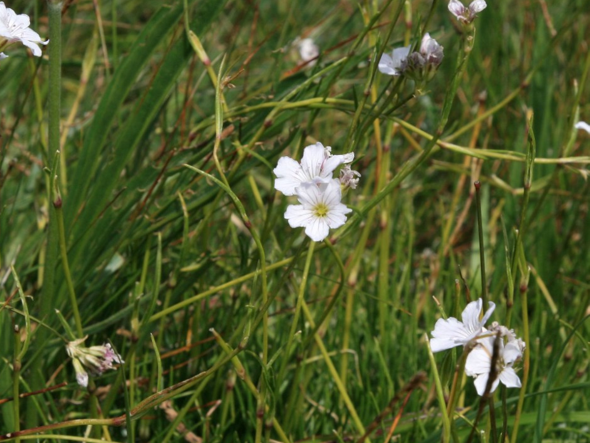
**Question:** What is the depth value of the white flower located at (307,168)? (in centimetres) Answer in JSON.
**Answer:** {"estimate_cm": 41.0}

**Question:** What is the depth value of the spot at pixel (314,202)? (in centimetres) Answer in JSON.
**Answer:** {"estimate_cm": 39.9}

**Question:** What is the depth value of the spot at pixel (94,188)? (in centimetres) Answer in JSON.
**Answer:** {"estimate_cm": 50.1}

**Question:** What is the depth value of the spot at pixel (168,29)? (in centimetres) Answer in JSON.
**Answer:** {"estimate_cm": 50.8}

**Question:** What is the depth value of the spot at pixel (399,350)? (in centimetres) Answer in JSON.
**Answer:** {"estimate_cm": 53.0}

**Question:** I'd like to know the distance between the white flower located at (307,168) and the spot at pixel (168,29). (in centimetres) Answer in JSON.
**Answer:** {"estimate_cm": 12.2}

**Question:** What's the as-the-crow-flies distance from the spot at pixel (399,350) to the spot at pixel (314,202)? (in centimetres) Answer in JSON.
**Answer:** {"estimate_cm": 15.4}

